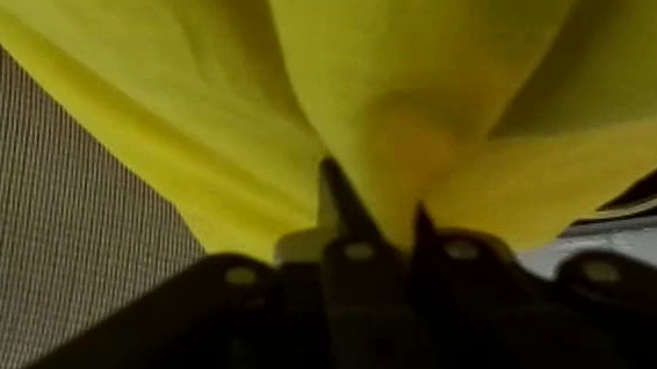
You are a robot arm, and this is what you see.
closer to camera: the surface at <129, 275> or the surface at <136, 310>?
The surface at <136, 310>.
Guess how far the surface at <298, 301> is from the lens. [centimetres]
Depth: 12.6 centimeters.
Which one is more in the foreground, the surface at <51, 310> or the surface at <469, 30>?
Should be the surface at <469, 30>.
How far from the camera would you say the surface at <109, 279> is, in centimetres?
Approximately 60.2 centimeters.
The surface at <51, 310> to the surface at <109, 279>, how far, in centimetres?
Looks like 4.6 centimeters.
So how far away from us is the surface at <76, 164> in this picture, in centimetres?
The surface at <76, 164> sits about 60.1 centimeters away.
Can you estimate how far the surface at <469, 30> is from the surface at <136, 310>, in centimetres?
Around 7.1 centimeters.
